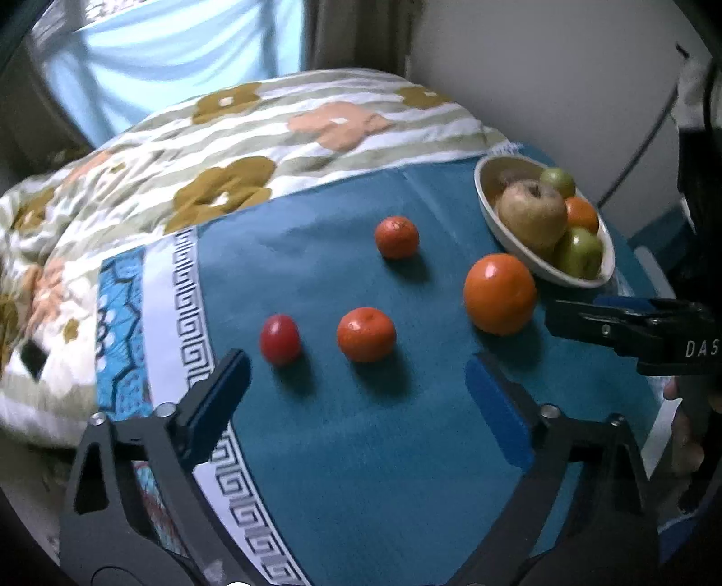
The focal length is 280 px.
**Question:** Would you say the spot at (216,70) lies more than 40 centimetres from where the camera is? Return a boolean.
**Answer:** true

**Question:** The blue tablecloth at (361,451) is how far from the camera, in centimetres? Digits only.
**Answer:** 15.2

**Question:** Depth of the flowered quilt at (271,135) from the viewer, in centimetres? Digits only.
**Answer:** 64.2

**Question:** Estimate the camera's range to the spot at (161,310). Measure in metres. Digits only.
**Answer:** 0.191

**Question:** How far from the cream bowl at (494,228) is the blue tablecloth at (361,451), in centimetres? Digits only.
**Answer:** 21.7

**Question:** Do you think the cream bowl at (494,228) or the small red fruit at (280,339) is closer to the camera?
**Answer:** small red fruit

